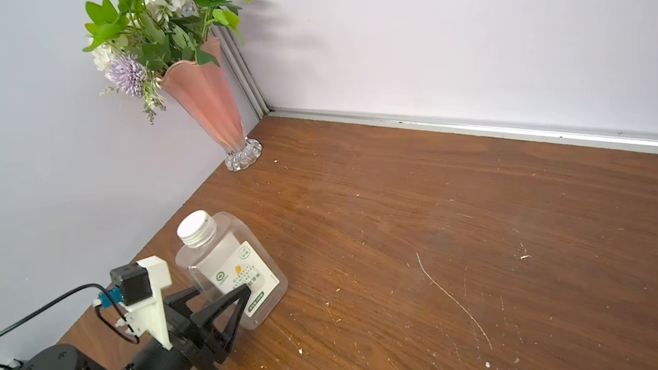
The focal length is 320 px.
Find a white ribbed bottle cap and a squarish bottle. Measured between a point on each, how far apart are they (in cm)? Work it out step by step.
White ribbed bottle cap: pixel (196, 231), depth ≈ 36.4 cm
Squarish bottle: pixel (224, 258), depth ≈ 37.7 cm
Difference across the image ≈ 4.2 cm
Depth difference = 37.7 - 36.4 = 1.3 cm
Straight-line distance = √(difference across the image² + depth difference²) = √(4.2² + 1.3²) = 4.4 cm
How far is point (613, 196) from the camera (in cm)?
39.7
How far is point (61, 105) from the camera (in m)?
0.54
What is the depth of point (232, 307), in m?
0.41
